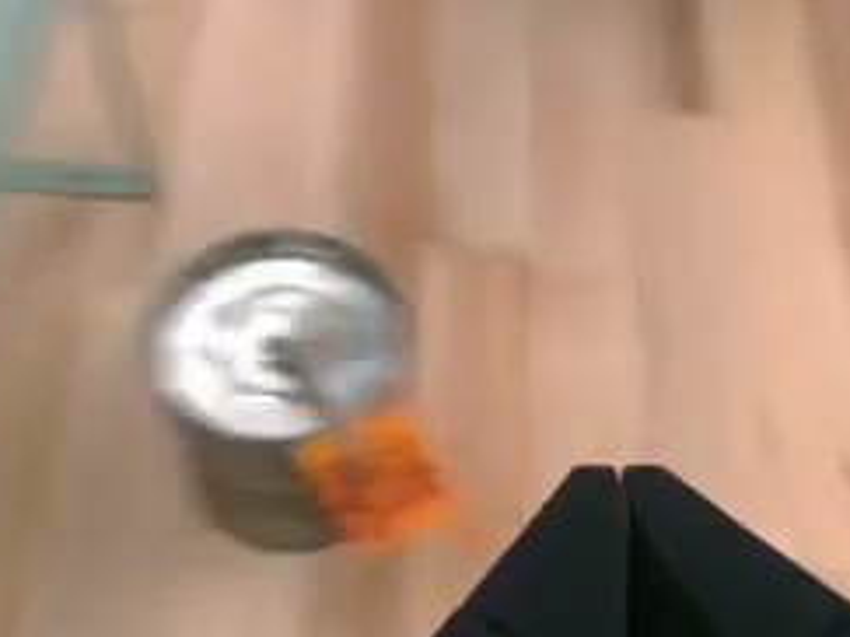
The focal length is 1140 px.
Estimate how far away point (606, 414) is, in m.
0.445
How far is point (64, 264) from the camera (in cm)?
45.4
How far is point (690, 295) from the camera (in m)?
0.479
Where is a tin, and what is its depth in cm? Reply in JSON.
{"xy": [285, 320], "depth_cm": 34.9}
